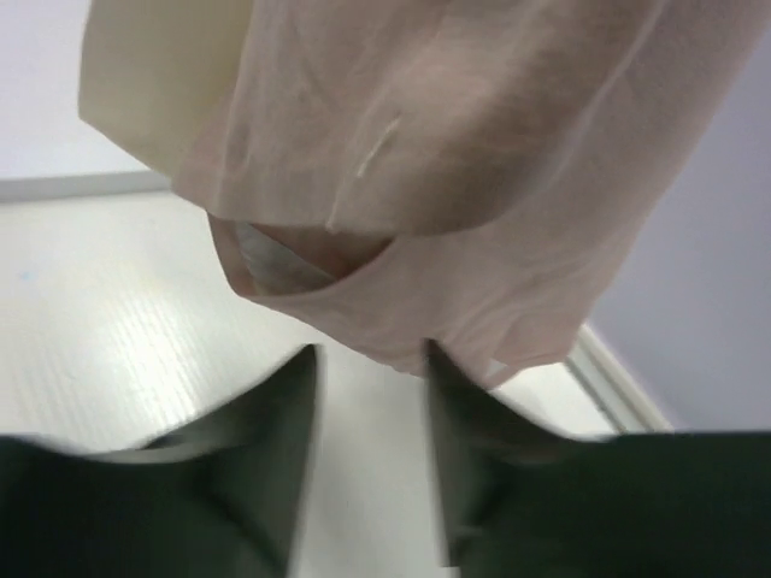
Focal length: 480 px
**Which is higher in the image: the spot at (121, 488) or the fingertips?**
The fingertips.

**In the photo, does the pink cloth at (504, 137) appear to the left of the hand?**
no

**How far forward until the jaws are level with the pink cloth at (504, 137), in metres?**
Roughly 0.007 metres.

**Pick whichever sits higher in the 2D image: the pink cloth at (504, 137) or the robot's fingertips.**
The pink cloth at (504, 137).

